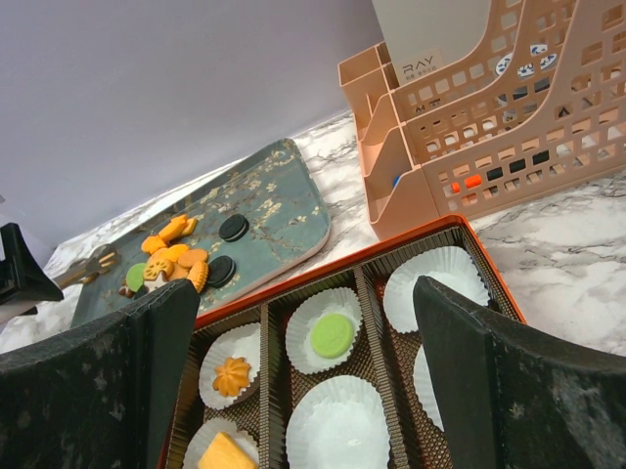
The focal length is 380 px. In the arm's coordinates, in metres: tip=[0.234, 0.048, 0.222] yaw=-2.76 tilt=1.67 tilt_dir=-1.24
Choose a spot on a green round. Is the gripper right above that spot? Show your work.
Green round: pixel (334, 331)
Spot straight below the gripper: (437, 446)
Offset right in the image ≈ -0.075 m
Offset up in the image ≈ 0.114 m
Image right, in the arm's axes = (cos(yaw), sin(yaw)) = (cos(-2.76), sin(-2.76)) = (-0.928, -0.372)
Image up, in the arm's axes = (-sin(yaw), cos(yaw)) = (0.372, -0.928)
Move = offset right × image right + offset up × image up = -0.075 × (-0.928, -0.372) + 0.114 × (0.372, -0.928) = (0.112, -0.078) m
Target = tip + move = (0.234, 0.048) + (0.112, -0.078) = (0.346, -0.030) m
Distance to move = √(0.112² + (-0.078)²) = 0.136 m
Lined up (within 0.02 m)? 0.136 ≥ 0.02, so no
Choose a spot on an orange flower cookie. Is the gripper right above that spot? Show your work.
Orange flower cookie: pixel (231, 380)
Spot straight below the gripper: (437, 446)
Offset right in the image ≈ -0.189 m
Offset up in the image ≈ 0.087 m
Image right, in the arm's axes = (cos(yaw), sin(yaw)) = (cos(-2.76), sin(-2.76)) = (-0.928, -0.372)
Image up, in the arm's axes = (-sin(yaw), cos(yaw)) = (0.372, -0.928)
Move = offset right × image right + offset up × image up = -0.189 × (-0.928, -0.372) + 0.087 × (0.372, -0.928) = (0.208, -0.010) m
Target = tip + move = (0.234, 0.048) + (0.208, -0.010) = (0.442, 0.038) m
Distance to move = √(0.208² + (-0.010)²) = 0.208 m
Lined up (within 0.02 m)? 0.208 ≥ 0.02, so no
